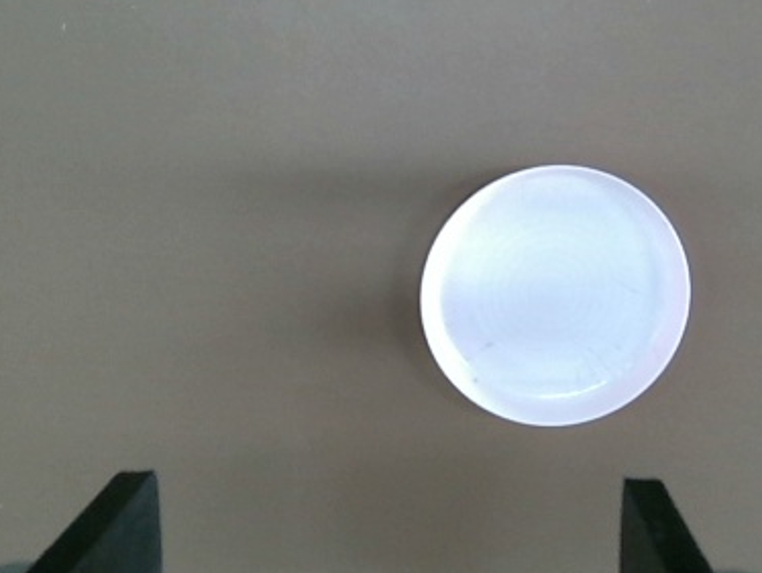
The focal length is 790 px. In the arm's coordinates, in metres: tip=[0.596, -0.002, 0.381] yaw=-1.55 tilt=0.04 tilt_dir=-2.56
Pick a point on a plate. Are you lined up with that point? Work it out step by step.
Plate: pixel (555, 278)
Going straight down, the gripper lands at: (415, 211)
Gap right in the picture ~ 0.097 m
Gap up in the picture ~ -0.048 m
Picture right, in the arm's axes = (cos(yaw), sin(yaw)) = (cos(-1.55), sin(-1.55)) = (0.021, -1.000)
Picture up, in the arm's axes = (-sin(yaw), cos(yaw)) = (1.000, 0.021)
Move = gap right * picture right + gap up * picture up = 0.097 * (0.021, -1.000) + (-0.048) * (1.000, 0.021) = (-0.046, -0.098) m
Goal = tip + move = (0.596, -0.002) + (-0.046, -0.098) = (0.550, -0.100) m
Length of the move = sqrt((-0.046)**2 + (-0.098)**2) = 0.108 m
Lined up (within 0.02 m)? 0.108 >= 0.02, so no
